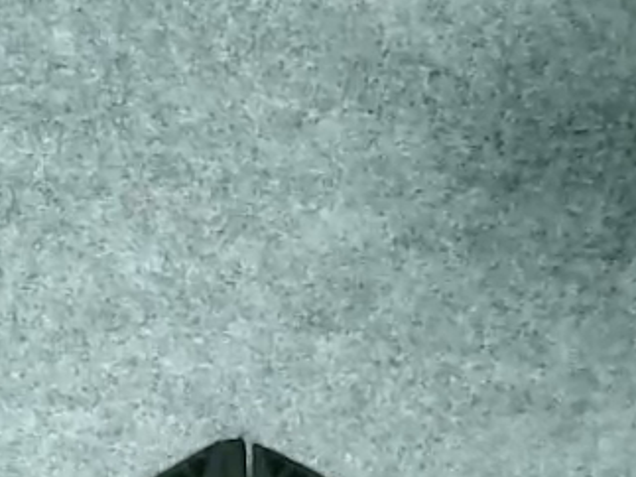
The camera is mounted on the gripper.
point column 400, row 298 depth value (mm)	211
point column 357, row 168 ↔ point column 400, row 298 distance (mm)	32
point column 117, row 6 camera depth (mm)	213
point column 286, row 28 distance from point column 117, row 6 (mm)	41
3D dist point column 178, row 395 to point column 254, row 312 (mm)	29
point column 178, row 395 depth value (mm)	220
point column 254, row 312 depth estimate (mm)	216
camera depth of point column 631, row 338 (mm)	205
